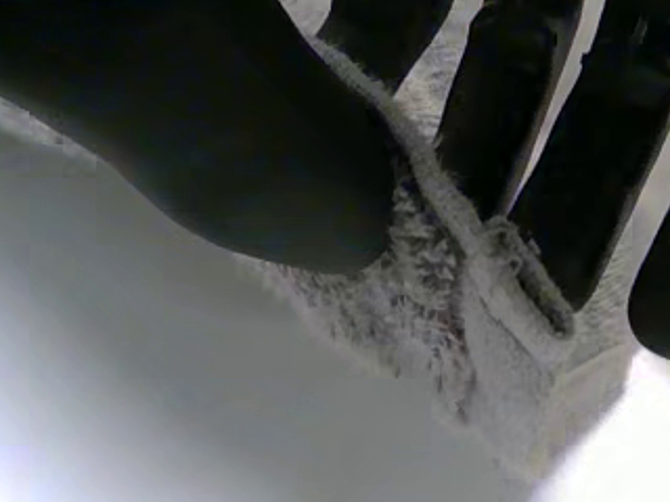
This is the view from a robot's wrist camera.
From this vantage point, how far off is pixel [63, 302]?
407 millimetres
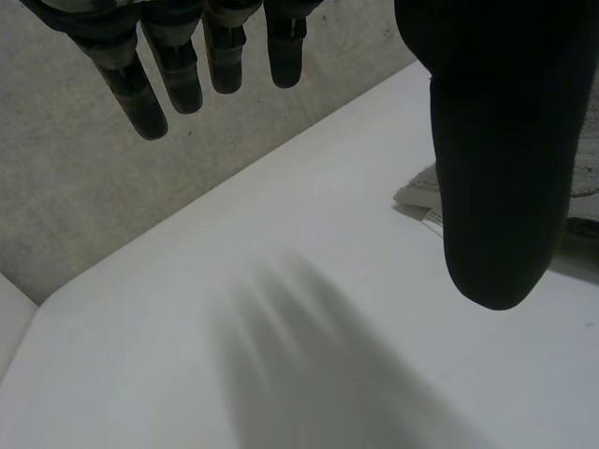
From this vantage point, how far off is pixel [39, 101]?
522 millimetres
